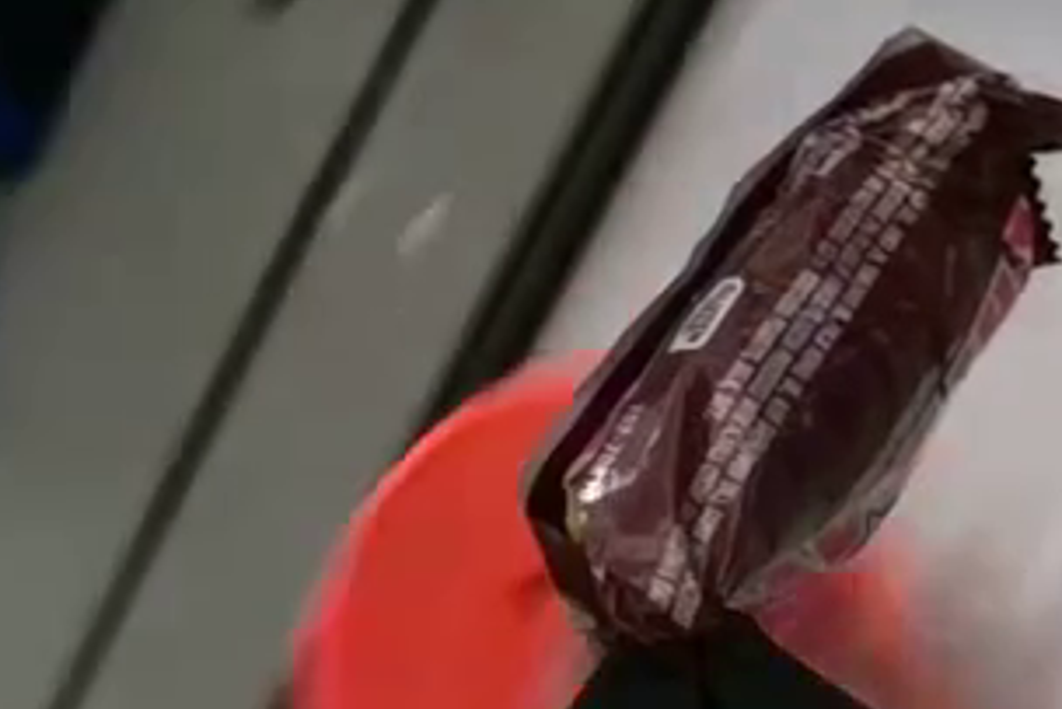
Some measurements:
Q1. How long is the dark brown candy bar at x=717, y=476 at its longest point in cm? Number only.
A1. 6.0

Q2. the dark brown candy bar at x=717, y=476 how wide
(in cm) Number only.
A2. 2.6

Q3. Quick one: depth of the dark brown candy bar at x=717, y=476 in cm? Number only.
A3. 9.3

